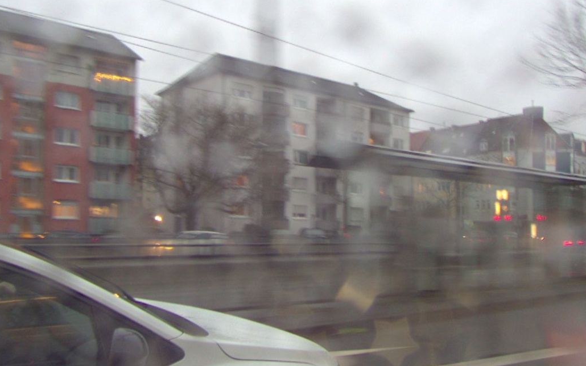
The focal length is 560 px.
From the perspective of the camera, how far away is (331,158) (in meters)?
10.9

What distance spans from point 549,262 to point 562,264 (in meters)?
1.28

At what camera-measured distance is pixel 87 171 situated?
41.5 meters

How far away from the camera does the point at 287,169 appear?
55.1 m

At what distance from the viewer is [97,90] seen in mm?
43468

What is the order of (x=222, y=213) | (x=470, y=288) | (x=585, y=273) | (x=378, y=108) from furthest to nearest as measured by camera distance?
(x=378, y=108) > (x=222, y=213) > (x=585, y=273) > (x=470, y=288)

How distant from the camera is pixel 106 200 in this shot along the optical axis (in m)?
43.4

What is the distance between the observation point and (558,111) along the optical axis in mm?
17879

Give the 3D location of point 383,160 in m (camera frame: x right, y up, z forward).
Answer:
(1.85, 0.44, 11.86)

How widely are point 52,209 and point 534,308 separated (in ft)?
122

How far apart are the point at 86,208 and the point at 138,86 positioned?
11004 mm

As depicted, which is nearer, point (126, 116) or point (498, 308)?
point (498, 308)

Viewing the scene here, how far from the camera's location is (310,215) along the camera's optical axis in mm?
56933

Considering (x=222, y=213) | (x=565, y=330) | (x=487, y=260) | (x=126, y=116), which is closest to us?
(x=565, y=330)

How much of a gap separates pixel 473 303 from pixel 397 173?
8.06ft

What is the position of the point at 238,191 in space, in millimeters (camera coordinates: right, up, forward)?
(-5103, -718, 51178)

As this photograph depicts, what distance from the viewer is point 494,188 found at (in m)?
12.0

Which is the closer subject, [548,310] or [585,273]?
[548,310]

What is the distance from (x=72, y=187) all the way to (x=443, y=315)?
37.2 meters

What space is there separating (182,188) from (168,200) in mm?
3011

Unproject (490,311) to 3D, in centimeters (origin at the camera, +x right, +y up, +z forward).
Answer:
(311, -198, 911)

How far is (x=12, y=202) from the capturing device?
37.9 metres
